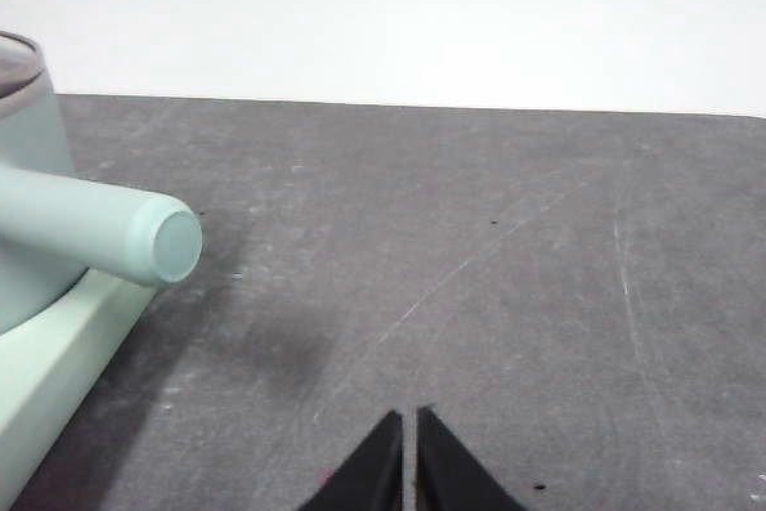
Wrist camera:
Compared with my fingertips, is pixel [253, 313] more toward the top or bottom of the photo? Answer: Top
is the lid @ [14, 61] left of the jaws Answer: Yes
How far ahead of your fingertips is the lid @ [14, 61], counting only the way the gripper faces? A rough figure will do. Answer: 15 centimetres
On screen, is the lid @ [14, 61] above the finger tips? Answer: Yes
